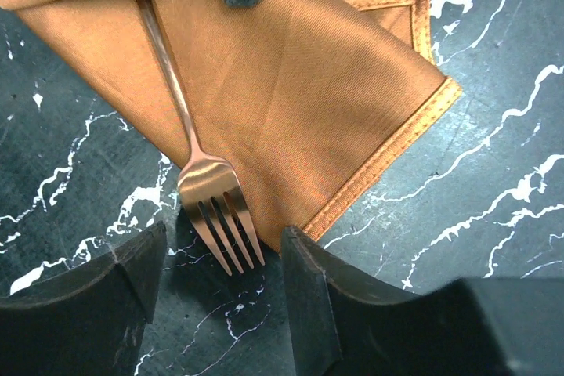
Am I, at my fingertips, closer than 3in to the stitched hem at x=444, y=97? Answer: No
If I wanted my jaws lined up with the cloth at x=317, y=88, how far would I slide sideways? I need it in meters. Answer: Maybe 0.041m to the right.
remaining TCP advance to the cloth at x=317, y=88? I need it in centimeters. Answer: It's 3.9cm.
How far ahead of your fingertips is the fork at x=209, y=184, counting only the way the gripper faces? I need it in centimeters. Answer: I'd say 1.9cm.
